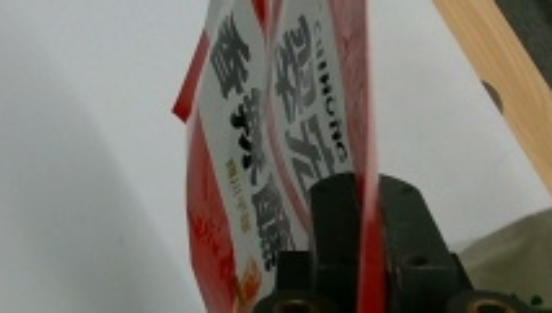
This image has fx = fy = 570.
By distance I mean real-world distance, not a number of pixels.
line length pixel (32, 45) to pixel (545, 270): 0.358 m
line length pixel (182, 270) to pixel (172, 298): 0.019 m
line length pixel (540, 285) to pixel (89, 112): 0.305 m
pixel (540, 285) distance from lens: 0.304 m
pixel (32, 45) distance from viewpoint: 0.398 m
pixel (545, 270) depth value: 0.300 m
camera-to-pixel (89, 112) distance: 0.390 m
pixel (172, 298) distance from lens: 0.364 m
